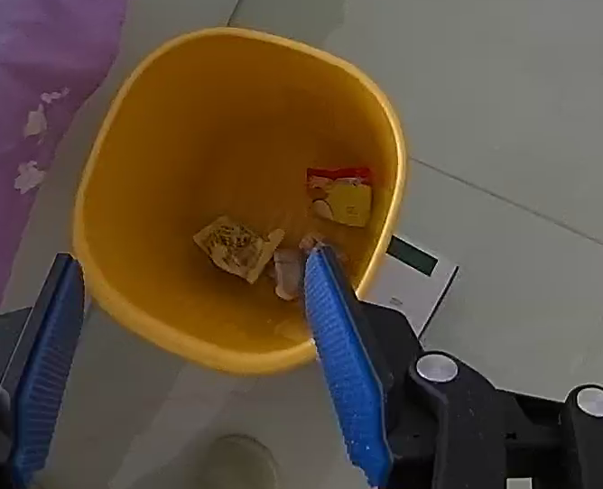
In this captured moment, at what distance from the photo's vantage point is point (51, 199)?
495 mm

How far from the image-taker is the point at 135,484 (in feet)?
2.431

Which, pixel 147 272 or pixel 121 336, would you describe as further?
pixel 121 336

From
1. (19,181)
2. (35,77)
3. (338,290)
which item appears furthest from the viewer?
(19,181)

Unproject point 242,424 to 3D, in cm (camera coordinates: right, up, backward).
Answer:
(-7.1, -24.8, -73.0)

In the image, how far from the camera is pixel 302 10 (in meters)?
0.747

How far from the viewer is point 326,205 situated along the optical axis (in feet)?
1.803

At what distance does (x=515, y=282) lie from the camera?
70.2 centimetres

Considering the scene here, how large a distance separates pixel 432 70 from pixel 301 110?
324 mm

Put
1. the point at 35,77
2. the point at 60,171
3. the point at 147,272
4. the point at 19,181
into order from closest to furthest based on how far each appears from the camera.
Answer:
1. the point at 35,77
2. the point at 19,181
3. the point at 147,272
4. the point at 60,171

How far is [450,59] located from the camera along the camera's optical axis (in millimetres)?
723

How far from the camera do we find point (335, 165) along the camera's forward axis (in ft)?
1.811

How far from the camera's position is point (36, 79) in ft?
1.148

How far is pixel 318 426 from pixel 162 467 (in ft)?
0.746

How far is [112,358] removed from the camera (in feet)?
2.478

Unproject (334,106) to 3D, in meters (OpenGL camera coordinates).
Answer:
(0.028, 0.109, -0.434)

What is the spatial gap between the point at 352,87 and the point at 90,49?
19.6cm

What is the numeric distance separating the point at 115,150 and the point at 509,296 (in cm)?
53.8

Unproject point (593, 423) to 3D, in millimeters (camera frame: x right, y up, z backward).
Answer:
(45, -29, -74)

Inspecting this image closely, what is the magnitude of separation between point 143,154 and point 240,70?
0.345 feet

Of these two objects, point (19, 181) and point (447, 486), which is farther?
point (19, 181)

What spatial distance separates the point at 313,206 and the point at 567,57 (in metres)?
0.453
